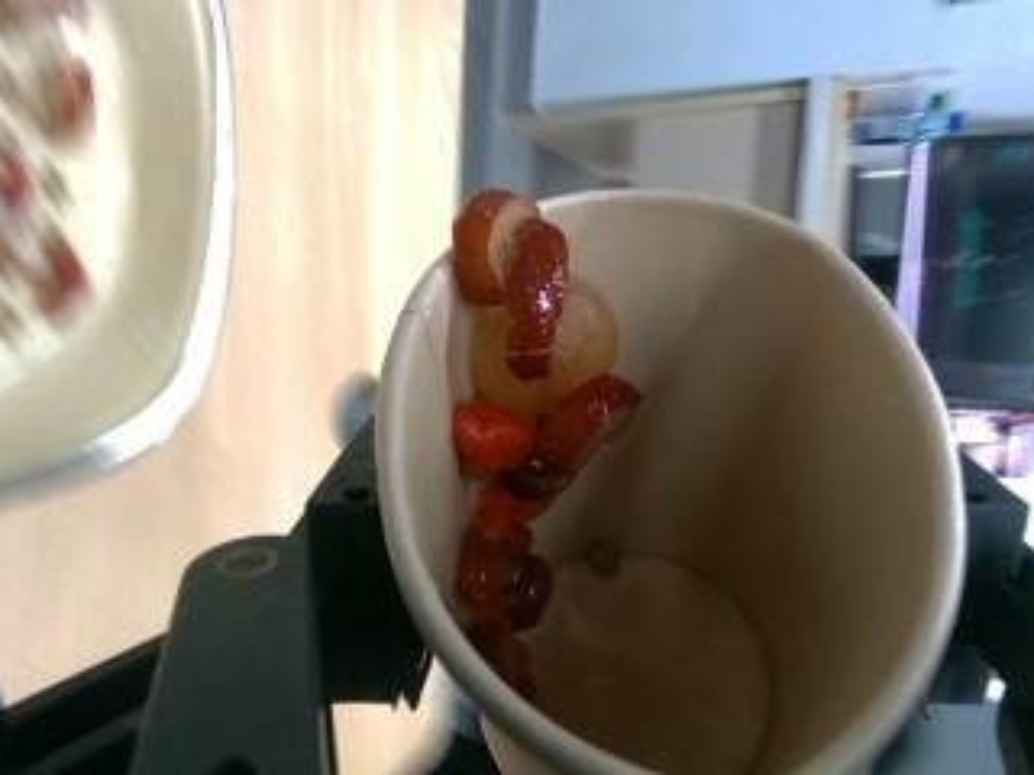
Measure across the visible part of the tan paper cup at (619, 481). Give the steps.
Real size ≈ 6.0 cm
Endpoints: (379, 481), (958, 481)
Size in the image = 958 − 379 = 579 px
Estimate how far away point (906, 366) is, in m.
0.083
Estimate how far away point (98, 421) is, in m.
0.151
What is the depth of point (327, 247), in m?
0.373
